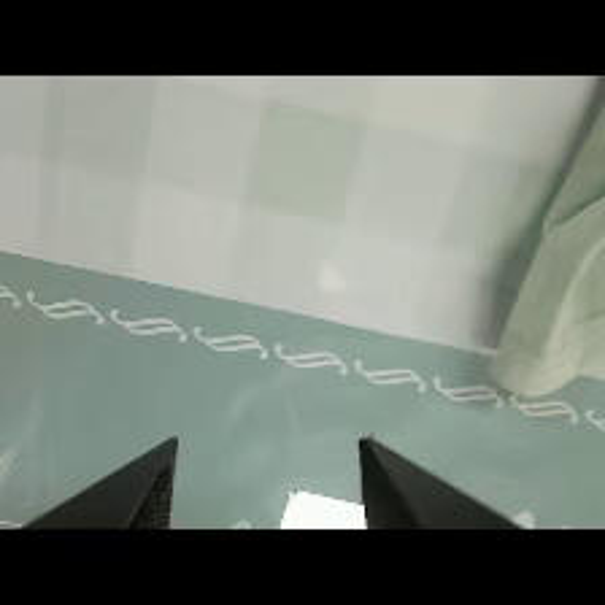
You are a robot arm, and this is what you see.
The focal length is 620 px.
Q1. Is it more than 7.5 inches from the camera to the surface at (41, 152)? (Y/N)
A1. Y.

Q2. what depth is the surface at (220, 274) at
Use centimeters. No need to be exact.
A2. I'd estimate 26 centimeters.

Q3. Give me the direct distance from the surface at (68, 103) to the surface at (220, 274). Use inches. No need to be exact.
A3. The distance is about 3 inches.

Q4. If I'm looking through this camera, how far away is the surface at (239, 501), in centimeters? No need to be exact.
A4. Approximately 30 centimeters.

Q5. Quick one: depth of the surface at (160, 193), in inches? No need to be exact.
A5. It's 10 inches away.

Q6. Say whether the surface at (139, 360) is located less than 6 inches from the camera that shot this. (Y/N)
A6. N.

